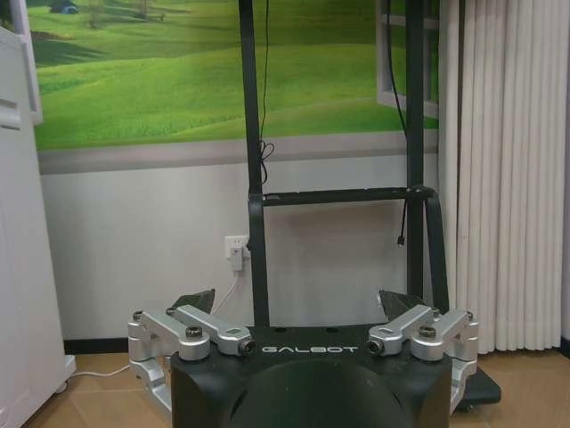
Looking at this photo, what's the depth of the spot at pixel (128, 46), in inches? That's 46.9 inches.
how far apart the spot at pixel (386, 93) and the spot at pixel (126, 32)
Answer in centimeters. Around 91.5 centimeters, point to point.
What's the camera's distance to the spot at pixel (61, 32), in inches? Somewhere near 46.6 inches.
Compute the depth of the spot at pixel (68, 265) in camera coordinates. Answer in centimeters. 130.1 centimeters from the camera.
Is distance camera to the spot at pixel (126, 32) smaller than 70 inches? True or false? True.
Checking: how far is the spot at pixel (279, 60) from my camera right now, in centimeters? 119.6 centimeters.
